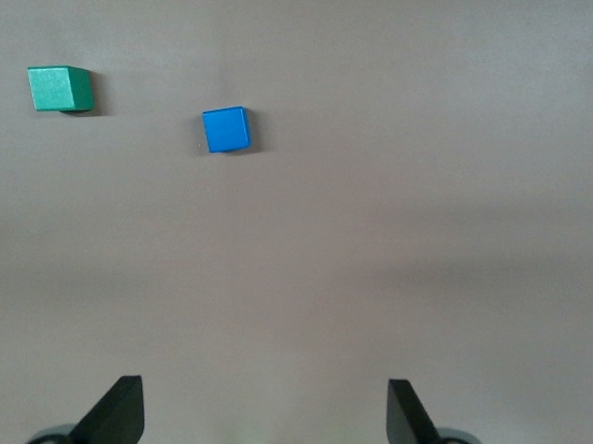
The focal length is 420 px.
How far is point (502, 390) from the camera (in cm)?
67.3
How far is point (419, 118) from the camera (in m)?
0.552
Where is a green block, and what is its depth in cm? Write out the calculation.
Position in the image: (61, 87)
Opposite edges: (59, 65), (61, 110)
Size in pixels = √((61 − 59)² + (110 − 65)²) = 45 px
True size ≈ 5.1 cm
Distance = focal length × true size / size in pixels = 420 × 5.1 / 45 = 47.6 cm
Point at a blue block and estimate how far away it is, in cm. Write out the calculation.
Position in the image: (226, 127)
Opposite edges: (223, 108), (230, 151)
Size in pixels = √((230 − 223)² + (151 − 108)²) = 44 px
True size ≈ 5.1 cm
Distance = focal length × true size / size in pixels = 420 × 5.1 / 44 = 48.7 cm
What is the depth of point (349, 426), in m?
0.689
